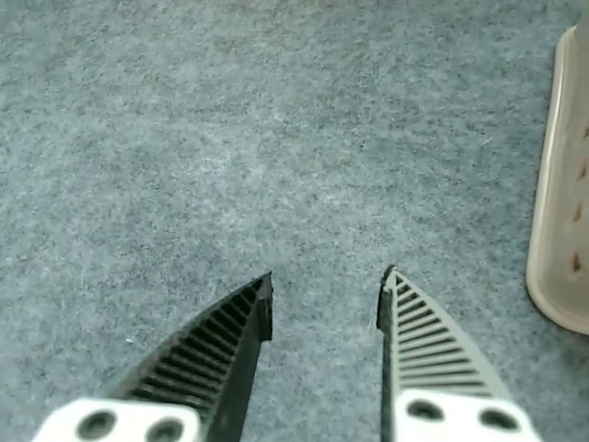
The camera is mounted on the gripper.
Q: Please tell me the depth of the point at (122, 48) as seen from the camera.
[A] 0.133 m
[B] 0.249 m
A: [B]
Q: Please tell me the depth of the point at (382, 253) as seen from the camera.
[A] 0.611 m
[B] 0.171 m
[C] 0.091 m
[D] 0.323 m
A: [B]
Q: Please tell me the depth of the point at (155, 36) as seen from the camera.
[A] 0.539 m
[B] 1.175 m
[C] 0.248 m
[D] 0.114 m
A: [C]
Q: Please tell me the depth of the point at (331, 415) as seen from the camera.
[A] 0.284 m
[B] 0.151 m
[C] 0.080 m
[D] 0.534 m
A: [B]
